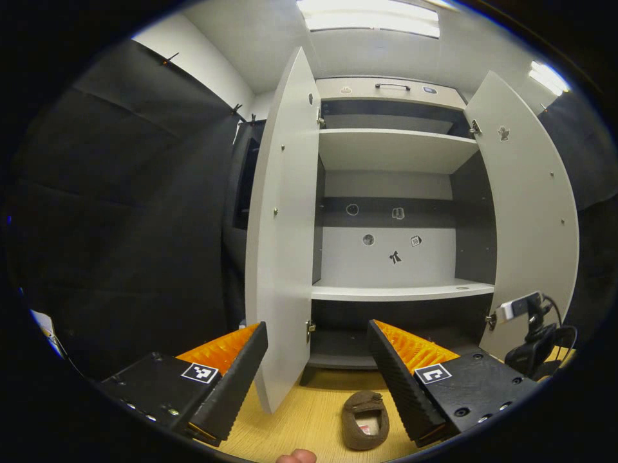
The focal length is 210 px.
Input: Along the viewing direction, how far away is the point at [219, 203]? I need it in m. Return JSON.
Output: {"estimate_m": 0.966}
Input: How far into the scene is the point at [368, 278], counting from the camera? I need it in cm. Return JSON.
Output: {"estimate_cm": 71.0}
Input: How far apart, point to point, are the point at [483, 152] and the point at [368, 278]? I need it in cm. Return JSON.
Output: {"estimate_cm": 62.1}
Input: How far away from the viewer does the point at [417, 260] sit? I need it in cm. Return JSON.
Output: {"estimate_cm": 67.7}
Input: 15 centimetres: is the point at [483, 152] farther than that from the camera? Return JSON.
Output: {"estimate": true}
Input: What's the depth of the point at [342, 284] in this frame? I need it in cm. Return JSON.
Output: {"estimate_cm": 72.7}
